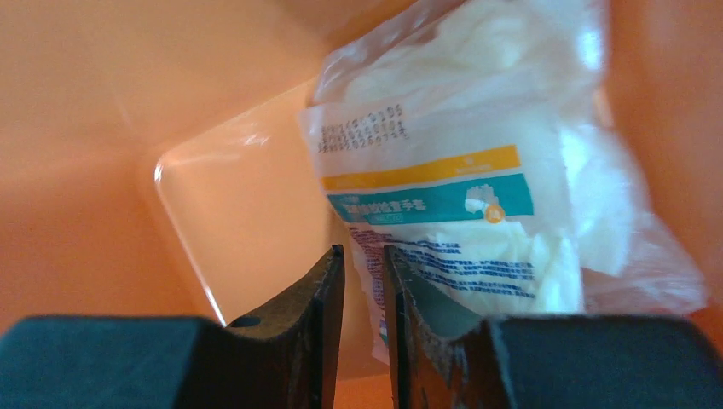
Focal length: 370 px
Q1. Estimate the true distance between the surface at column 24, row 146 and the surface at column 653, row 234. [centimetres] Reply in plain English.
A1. The Euclidean distance from the surface at column 24, row 146 to the surface at column 653, row 234 measures 20.3 centimetres.

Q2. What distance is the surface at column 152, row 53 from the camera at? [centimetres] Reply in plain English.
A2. The surface at column 152, row 53 is at a depth of 10.1 centimetres.

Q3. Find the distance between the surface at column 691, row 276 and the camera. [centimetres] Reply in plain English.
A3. From the lens, the surface at column 691, row 276 is about 10.6 centimetres away.

